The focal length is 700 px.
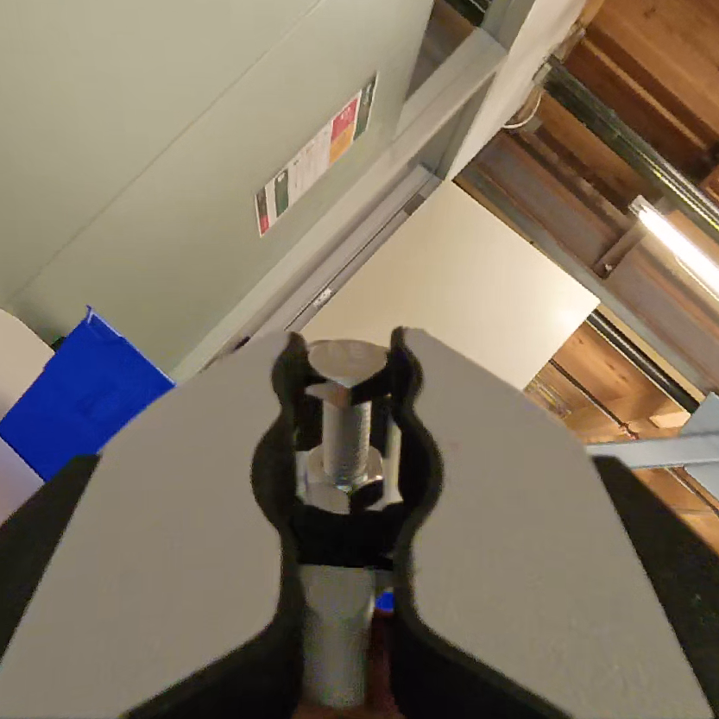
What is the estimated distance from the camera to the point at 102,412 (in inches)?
17.52

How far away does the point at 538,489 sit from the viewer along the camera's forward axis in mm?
89

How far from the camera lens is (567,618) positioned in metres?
0.07

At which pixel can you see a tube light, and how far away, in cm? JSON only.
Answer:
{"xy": [684, 248], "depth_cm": 261.0}

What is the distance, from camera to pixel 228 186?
1.45 metres

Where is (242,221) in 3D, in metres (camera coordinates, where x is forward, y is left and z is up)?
(1.667, 0.281, 0.321)

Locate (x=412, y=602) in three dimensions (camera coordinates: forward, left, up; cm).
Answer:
(7.5, -0.6, -2.7)

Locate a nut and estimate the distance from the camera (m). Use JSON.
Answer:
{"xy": [342, 476], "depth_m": 0.147}

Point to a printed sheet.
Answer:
(315, 153)

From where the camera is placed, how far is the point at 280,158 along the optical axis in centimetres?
156.1

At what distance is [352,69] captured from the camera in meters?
1.54

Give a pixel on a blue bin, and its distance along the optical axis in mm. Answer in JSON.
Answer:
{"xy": [86, 395], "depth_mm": 448}

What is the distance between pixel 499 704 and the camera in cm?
6.5

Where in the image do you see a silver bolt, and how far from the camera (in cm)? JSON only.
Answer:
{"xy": [344, 422], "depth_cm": 13.8}

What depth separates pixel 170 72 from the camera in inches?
38.28
